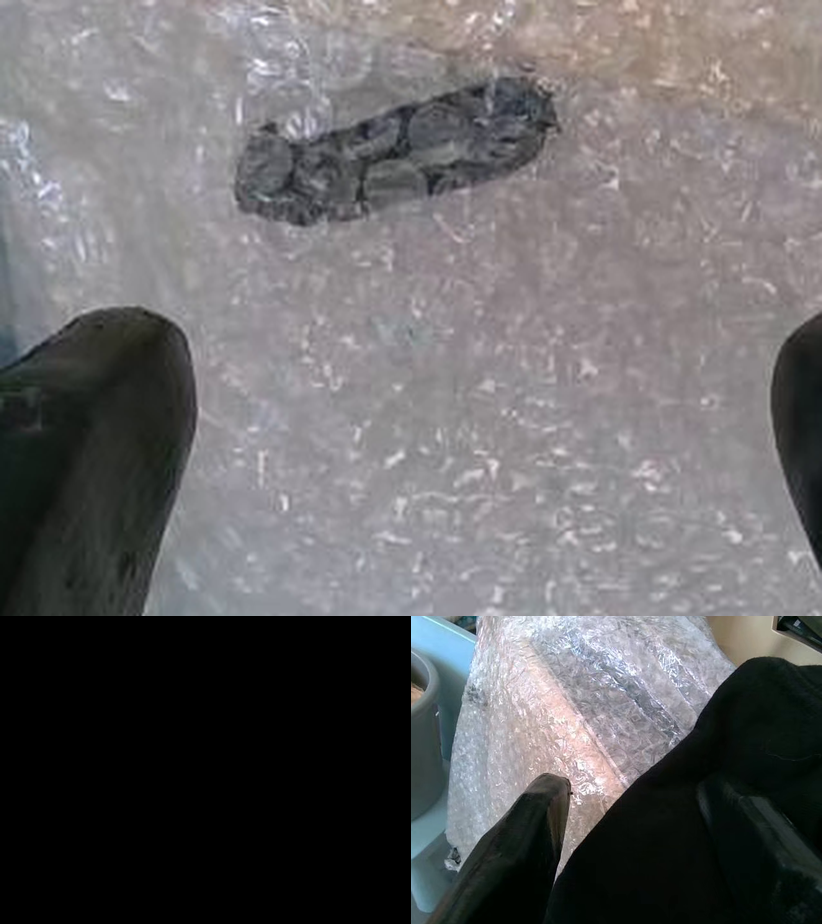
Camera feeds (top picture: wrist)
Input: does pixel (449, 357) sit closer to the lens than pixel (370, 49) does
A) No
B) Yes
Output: A
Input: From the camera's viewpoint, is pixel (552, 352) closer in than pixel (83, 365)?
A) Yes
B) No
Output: B
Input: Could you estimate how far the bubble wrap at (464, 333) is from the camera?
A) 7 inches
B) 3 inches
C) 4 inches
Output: A
